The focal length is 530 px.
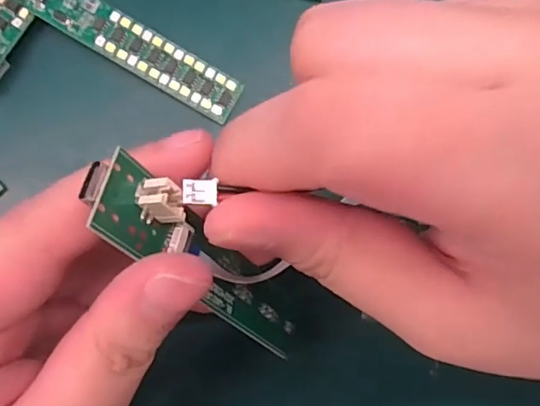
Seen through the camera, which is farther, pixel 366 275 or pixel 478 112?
pixel 366 275

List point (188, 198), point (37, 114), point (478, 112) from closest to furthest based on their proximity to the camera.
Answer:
point (478, 112) < point (188, 198) < point (37, 114)

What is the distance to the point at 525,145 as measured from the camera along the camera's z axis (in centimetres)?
8.0

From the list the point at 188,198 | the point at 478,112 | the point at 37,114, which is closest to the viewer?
the point at 478,112

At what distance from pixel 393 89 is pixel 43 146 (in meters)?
0.159

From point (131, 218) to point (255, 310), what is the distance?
0.174 ft

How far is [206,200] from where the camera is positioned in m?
0.105

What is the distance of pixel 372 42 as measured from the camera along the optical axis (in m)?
0.093

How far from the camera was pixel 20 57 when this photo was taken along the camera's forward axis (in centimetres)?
20.4

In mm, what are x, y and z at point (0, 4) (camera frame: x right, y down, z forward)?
(-101, -72, 199)

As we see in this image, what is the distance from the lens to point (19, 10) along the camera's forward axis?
0.656 ft

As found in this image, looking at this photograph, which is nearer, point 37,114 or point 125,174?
point 125,174

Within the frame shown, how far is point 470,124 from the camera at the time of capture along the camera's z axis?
3.23 inches

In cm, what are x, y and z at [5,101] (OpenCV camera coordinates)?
(-10.4, -3.9, 20.6)

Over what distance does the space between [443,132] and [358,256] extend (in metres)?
0.035

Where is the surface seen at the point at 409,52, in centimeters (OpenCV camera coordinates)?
(2.2, -2.4, 9.1)

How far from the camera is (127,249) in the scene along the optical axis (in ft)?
0.330

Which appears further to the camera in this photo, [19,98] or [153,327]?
[19,98]

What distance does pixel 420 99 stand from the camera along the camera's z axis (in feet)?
0.279

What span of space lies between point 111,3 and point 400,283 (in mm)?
153

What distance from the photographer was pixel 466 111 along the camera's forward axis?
84 mm

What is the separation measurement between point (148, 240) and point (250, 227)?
21 mm
